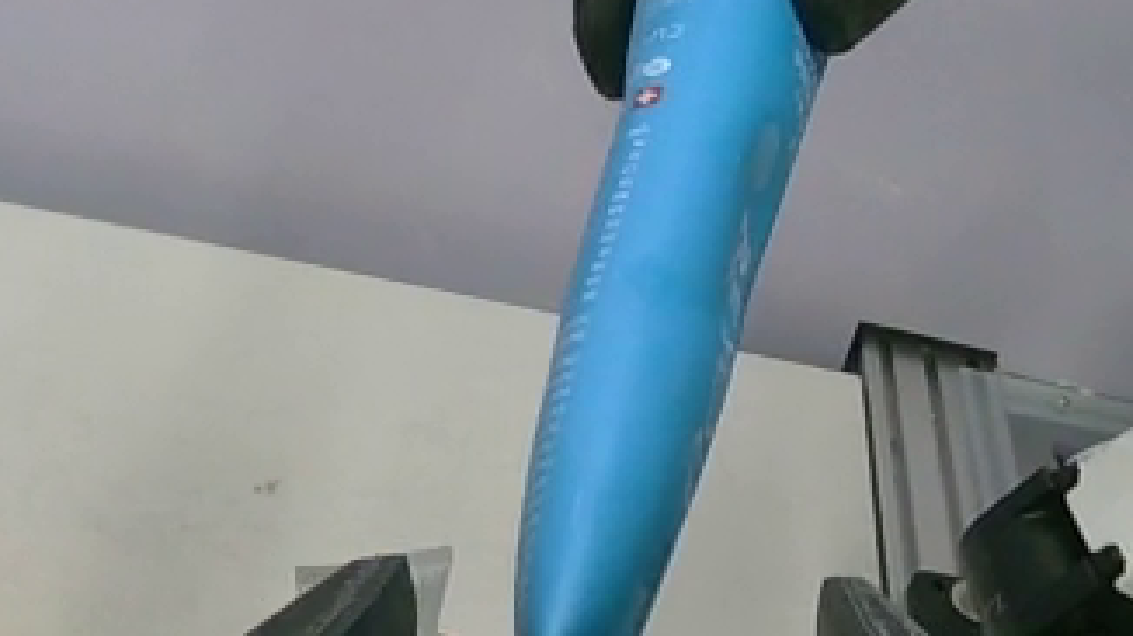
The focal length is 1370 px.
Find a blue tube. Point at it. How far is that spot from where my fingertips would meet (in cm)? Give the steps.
Where the fingertips would meet: at (607, 600), depth ≈ 14.9 cm
Blue tube: at (717, 88), depth ≈ 16.6 cm
Ahead = object depth - fingertip depth = 16.6 - 14.9 = 1.7 cm
Right of the fingertips ≈ 1.3 cm
Down from the fingertips ≈ -6.0 cm
Total distance = sqrt(ahead^2 + right^2 + down^2) = sqrt(1.7^2 + 1.3^2 + (-6.0)^2) = 6.4 cm
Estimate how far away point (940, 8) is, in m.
0.723
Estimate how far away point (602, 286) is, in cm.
14.8
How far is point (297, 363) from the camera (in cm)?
73.9
